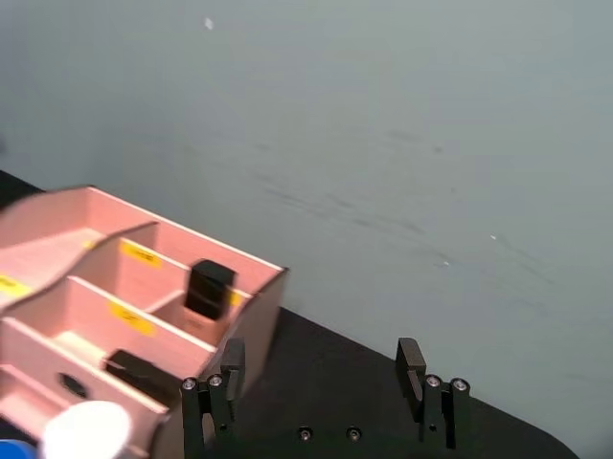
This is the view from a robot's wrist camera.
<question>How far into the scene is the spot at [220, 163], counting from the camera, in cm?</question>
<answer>57.0 centimeters</answer>
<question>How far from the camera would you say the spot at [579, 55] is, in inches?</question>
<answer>14.7 inches</answer>
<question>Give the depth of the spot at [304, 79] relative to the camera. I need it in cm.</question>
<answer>48.8 centimeters</answer>
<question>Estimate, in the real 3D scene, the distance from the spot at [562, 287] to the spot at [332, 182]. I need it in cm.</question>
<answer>30.1 centimeters</answer>
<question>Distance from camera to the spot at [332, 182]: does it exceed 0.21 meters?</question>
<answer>yep</answer>
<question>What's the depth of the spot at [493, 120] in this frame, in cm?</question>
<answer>41.6 centimeters</answer>
